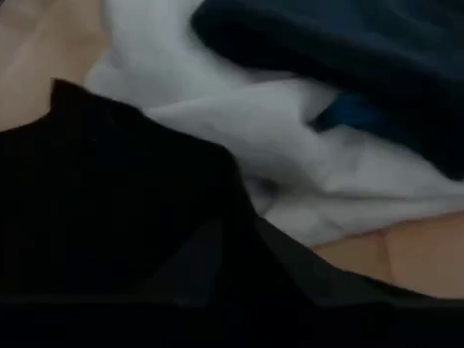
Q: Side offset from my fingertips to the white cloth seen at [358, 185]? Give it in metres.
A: 0.059 to the right
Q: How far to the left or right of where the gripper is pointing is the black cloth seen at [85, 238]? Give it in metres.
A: 0.073 to the left
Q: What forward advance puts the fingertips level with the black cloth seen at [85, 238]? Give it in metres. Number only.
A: 0.043
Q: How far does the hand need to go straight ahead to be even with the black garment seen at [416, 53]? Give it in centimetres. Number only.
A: 2.9
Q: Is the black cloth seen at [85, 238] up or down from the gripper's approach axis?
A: down
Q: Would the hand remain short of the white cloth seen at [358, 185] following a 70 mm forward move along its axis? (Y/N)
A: N
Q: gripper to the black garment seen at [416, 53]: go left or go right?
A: right
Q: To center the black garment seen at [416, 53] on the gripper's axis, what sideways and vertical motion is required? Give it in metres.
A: 0.068 to the right / 0.058 up
